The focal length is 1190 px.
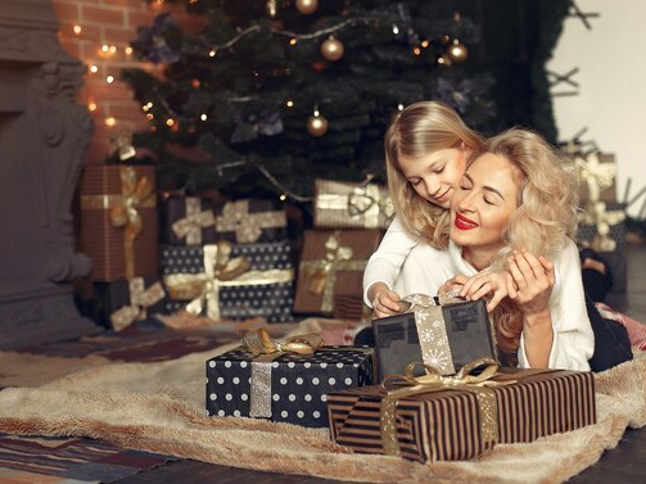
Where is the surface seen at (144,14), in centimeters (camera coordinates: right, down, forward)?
(-90, -115, 598)

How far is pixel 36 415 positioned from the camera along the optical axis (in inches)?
129

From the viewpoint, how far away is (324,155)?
5593 millimetres

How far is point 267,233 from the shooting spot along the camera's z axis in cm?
549

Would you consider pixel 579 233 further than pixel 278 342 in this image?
Yes

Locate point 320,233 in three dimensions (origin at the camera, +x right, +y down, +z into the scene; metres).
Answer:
(-0.01, -0.04, 5.48)

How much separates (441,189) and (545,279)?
0.59 metres

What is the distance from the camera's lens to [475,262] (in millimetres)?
3288

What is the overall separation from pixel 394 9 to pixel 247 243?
125 cm

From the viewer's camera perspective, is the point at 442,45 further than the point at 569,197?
Yes

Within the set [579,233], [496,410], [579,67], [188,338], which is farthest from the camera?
[579,67]

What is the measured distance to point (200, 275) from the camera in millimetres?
5407

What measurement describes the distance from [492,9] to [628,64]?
3.61 ft

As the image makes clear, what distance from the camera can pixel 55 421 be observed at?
10.5 feet

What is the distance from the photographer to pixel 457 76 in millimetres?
5510

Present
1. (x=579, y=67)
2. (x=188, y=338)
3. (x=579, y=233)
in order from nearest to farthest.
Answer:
1. (x=188, y=338)
2. (x=579, y=233)
3. (x=579, y=67)

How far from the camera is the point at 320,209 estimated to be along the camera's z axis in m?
5.40

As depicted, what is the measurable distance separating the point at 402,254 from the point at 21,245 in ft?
7.08

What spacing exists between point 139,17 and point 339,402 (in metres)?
3.64

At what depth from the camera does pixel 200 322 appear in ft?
17.4

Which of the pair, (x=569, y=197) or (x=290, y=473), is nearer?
(x=290, y=473)

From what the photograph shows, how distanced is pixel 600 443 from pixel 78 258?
2.97m

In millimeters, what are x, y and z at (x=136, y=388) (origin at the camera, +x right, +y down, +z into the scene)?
(-587, 462, 3746)
